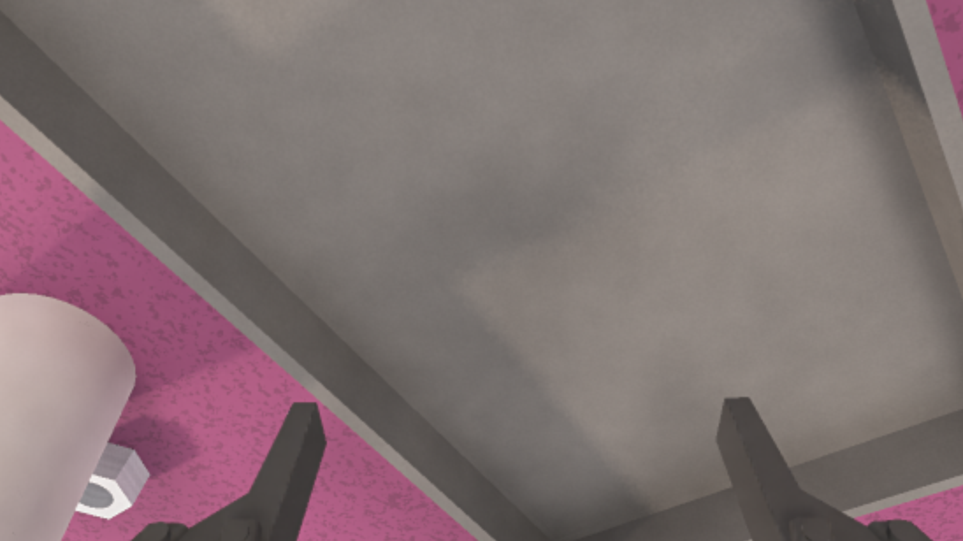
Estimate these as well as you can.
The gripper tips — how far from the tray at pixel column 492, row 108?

7.6 centimeters.

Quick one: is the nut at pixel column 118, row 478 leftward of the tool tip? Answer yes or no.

Yes.

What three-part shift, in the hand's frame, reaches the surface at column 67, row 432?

12.5 centimeters left; 2.5 centimeters down; 1.5 centimeters forward.

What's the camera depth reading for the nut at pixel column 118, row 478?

22.7 centimeters.

